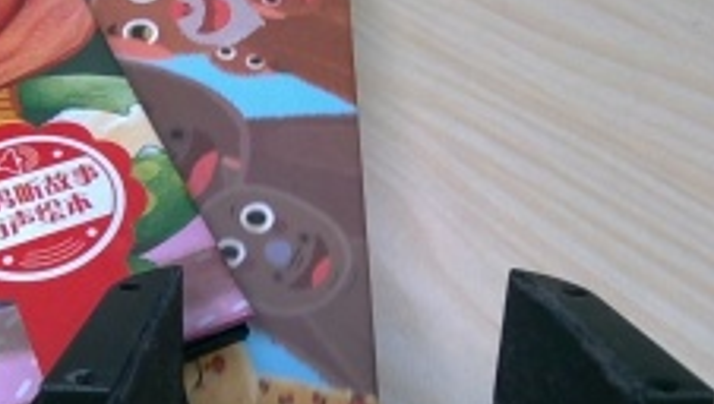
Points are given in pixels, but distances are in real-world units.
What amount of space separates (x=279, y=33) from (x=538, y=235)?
0.080 meters

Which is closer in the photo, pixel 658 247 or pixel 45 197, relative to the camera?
pixel 45 197

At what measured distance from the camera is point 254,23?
0.524ft

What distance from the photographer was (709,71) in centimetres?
22.5

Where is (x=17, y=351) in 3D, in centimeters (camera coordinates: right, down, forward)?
(-4.6, 2.0, 8.6)

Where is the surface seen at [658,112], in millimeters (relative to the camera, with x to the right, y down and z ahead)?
(85, -25, 211)

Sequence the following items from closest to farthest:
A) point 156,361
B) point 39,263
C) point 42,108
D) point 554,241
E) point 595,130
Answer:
point 156,361, point 39,263, point 42,108, point 554,241, point 595,130

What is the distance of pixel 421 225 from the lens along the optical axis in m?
0.173

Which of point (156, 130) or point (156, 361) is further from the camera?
point (156, 130)

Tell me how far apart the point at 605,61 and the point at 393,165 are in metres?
0.081

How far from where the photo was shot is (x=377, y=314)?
0.512 feet

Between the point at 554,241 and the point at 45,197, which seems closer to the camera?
the point at 45,197

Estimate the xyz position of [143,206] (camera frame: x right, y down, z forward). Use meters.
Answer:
(-0.034, 0.001, 0.106)

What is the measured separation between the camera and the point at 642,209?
0.188 metres

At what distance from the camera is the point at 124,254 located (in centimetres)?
9.8

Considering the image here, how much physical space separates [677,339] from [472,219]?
0.054 m

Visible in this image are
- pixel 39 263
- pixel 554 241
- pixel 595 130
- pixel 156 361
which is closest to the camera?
pixel 156 361

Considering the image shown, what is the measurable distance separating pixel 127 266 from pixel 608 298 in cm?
11.9

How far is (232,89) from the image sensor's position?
0.479 feet

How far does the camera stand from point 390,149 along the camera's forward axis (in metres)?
0.186

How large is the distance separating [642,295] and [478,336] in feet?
0.144

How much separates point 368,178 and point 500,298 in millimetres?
44

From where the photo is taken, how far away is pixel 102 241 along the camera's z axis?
0.324 ft
